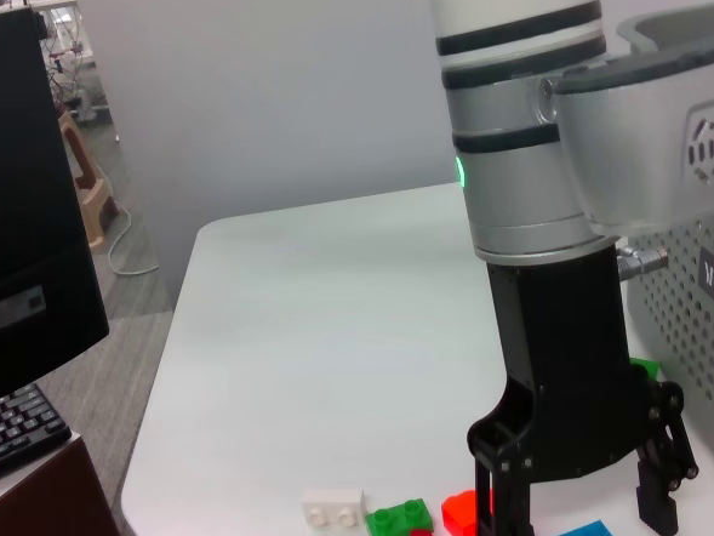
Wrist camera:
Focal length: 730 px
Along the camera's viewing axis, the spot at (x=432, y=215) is 69 cm out.
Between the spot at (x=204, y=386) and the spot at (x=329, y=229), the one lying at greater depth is the spot at (x=329, y=229).
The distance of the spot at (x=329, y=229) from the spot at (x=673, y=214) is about 48 cm.
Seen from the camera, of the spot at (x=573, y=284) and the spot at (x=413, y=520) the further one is the spot at (x=413, y=520).
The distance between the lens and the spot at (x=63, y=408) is 172 cm.
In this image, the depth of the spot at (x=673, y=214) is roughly 23 cm.
